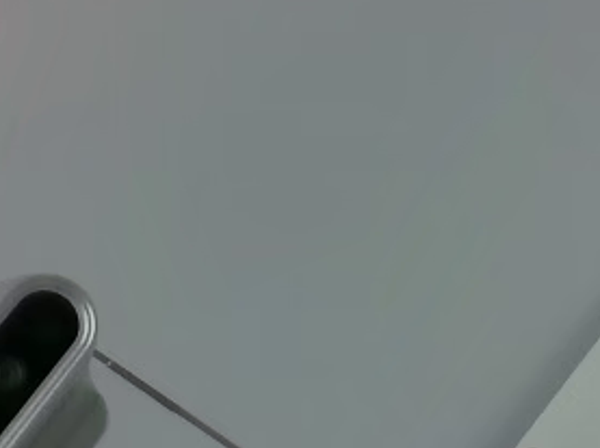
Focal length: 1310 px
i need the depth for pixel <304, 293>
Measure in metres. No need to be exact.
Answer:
It's roughly 0.71 metres from the lens.
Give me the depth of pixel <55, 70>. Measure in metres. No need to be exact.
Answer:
About 0.67 metres.
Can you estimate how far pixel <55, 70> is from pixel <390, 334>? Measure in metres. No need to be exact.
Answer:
0.23 metres
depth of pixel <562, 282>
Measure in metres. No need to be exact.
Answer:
About 0.74 metres.
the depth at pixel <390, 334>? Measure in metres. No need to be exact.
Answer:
I'd say 0.73 metres.
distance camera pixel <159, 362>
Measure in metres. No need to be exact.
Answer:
Pixel <159, 362> sits about 0.70 metres away.
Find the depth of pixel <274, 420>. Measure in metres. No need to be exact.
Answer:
Roughly 0.72 metres from the viewpoint.
